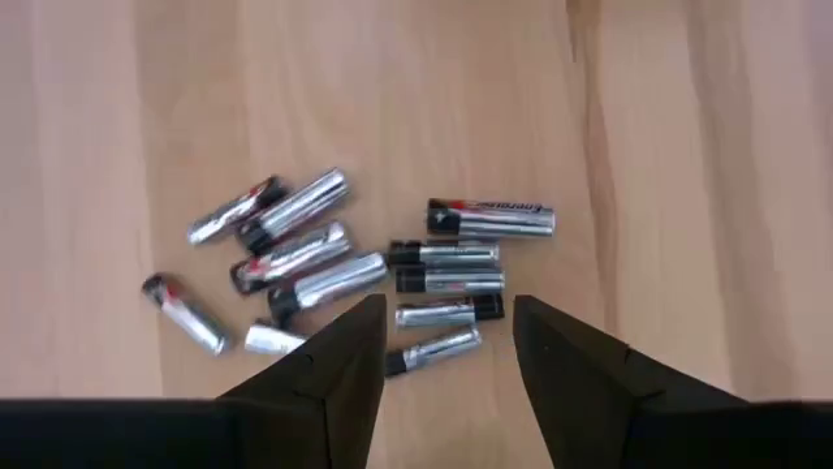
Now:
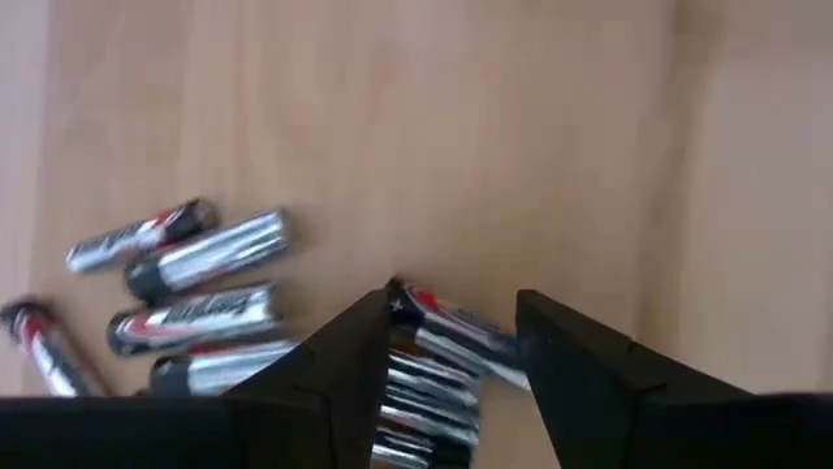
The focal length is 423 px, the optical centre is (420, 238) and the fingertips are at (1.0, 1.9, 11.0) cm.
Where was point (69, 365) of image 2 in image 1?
[201, 312]
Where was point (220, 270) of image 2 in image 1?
[305, 216]
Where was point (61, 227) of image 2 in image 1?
[173, 216]
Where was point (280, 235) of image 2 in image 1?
[342, 184]
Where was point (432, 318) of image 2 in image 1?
[466, 216]
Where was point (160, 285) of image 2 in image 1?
[265, 235]
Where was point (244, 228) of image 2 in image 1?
[315, 185]
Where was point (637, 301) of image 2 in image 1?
[590, 196]
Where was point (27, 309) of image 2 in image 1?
[163, 280]
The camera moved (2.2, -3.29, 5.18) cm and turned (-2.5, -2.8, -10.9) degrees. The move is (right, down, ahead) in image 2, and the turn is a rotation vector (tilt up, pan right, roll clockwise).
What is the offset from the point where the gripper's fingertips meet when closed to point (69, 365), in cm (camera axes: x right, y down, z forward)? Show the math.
In image 1: (201, 312)
Lens distortion: small
Corrected for the turn = (201, 312) rotated by (2.5, 2.8, 10.9) degrees = (219, 252)
Shift in x = 219 - 69 = 150 px
Pixels from centre = 219 - 420 = -201 px
Depth = (focal length * move right - pixels from centre * move ahead) / shift = (423 * 2.2 - (-201) * 5.18) / 150 = (930.6 - (-1041.18)) / 150 = 1971.78 / 150 = 13.1 cm
Right of the camera = (x - centre x) * depth / focal length = (69 - 420) * 13.1 / 423 = -10.9 cm
Down from the camera = (y - centre y) * depth / focal length = (365 - 238) * 13.1 / 423 = 3.9 cm
Offset = (right, down, depth) - fingertips = (-10.9, 3.9, 13.1) - (1.0, 1.9, 11.0) = (-11.9, 2.0, 2.1) cm
Is that point where the fingertips would close? no
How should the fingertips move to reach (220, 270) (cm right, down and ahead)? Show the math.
In image 1: (305, 216)
Lens distortion: small
Corrected for the turn = (305, 216) rotated by (2.5, 2.8, 10.9) degrees = (334, 179)
Shift in x = 334 - 220 = 114 px
Pixels from centre = 334 - 420 = -86 px
Depth = (focal length * move right - pixels from centre * move ahead) / shift = (423 * 2.2 - (-86) * 5.18) / 114 = (930.6 - (-445.48)) / 114 = 1376.08 / 114 = 12.1 cm
Right of the camera = (x - centre x) * depth / focal length = (220 - 420) * 12.1 / 423 = -5.7 cm
Down from the camera = (y - centre y) * depth / focal length = (270 - 238) * 12.1 / 423 = 0.9 cm
Offset = (right, down, depth) - fingertips = (-5.7, 0.9, 12.1) - (1.0, 1.9, 11.0) = (-6.7, -1.0, 1.1) cm
Is that point where the fingertips would close? no
